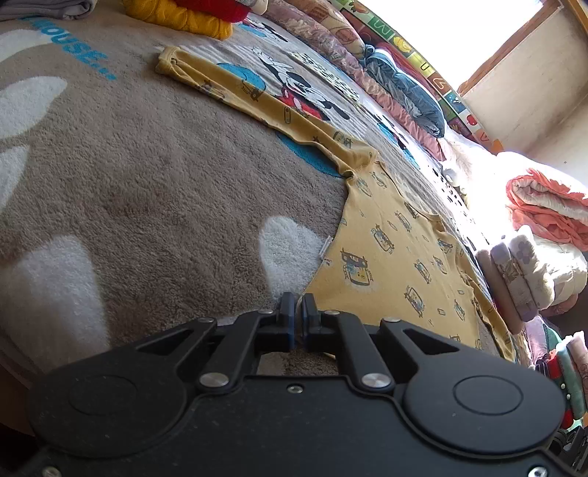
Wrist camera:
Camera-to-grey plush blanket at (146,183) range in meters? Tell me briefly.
Close to 0.133 m.
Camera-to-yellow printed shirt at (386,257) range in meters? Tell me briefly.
Close to 0.248 m.
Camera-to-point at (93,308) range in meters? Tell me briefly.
Close to 0.087 m.
